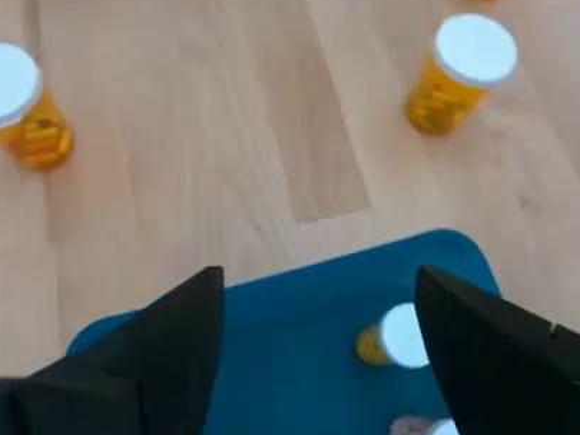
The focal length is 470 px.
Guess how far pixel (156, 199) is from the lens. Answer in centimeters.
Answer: 27 centimeters
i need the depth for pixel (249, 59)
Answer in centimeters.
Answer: 31 centimeters
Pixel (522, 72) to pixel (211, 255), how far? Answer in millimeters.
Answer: 252 millimeters
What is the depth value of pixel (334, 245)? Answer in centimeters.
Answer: 28 centimeters
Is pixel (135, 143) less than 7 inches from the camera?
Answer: no
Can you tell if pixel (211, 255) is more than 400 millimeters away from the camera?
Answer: no
